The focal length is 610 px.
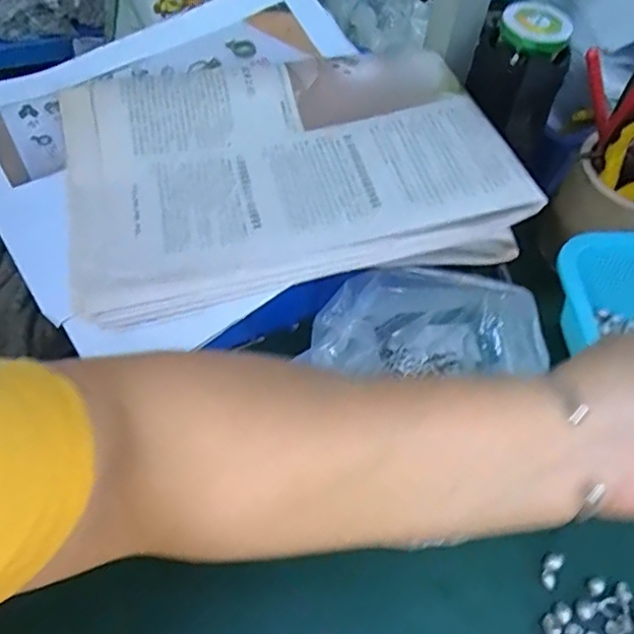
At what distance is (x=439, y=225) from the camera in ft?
1.222

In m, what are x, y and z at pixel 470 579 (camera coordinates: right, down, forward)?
(0.092, 0.158, 0.365)

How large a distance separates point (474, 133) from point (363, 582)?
0.295 meters

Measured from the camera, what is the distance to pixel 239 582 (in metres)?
0.345

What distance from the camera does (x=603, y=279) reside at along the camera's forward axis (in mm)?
450

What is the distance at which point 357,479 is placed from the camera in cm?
23.0

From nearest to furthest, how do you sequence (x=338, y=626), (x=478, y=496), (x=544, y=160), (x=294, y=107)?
(x=478, y=496), (x=338, y=626), (x=294, y=107), (x=544, y=160)

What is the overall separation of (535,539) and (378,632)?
0.384ft

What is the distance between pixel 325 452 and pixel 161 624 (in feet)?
0.589

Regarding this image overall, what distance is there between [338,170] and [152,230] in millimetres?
125

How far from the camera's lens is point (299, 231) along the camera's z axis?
0.372 meters

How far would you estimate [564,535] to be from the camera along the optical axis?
1.268ft

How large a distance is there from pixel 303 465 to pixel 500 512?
77 mm

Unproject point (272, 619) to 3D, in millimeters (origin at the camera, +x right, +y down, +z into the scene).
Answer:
(-25, 170, 341)

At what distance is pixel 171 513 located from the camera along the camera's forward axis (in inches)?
9.01

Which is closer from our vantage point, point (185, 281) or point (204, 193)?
point (185, 281)

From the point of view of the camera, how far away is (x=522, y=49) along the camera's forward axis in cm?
42.4

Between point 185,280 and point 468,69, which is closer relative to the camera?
point 185,280

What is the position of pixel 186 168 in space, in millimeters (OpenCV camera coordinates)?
(-87, -99, 403)

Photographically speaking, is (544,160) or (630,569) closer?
(630,569)

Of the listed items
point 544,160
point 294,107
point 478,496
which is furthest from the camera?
point 544,160

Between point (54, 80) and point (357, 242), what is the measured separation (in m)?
0.264

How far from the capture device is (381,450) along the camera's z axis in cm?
22.7
